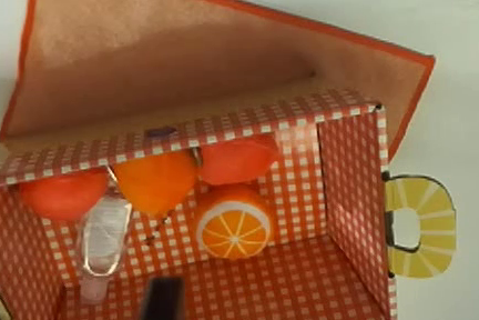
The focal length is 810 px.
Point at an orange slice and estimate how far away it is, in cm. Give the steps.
Position in the image: (235, 211)
Edges: (196, 222), (274, 222)
Size in the image = 274 - 196 = 78 px
True size ≈ 5.4 cm
Depth = focal length * true size / size in the image = 810 * 5.4 / 78 = 56.1 cm
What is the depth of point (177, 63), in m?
0.545
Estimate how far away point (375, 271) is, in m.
0.555
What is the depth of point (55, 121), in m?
0.556
